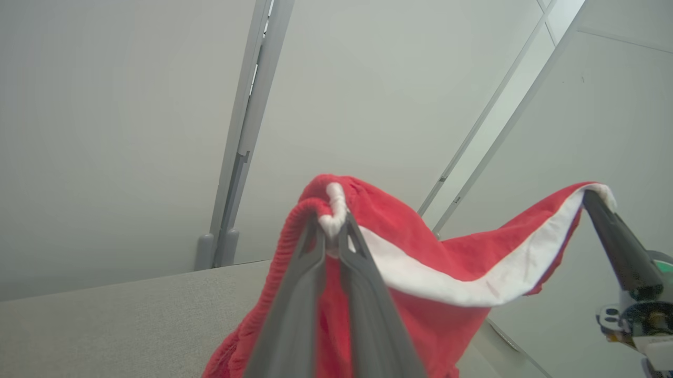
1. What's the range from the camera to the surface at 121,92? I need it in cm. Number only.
42.2
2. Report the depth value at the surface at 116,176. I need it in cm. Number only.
48.9
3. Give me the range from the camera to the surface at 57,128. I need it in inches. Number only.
15.6
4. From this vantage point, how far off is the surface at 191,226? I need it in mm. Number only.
649
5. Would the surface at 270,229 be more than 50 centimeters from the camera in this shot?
Yes.
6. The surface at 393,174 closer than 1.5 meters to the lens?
Yes.
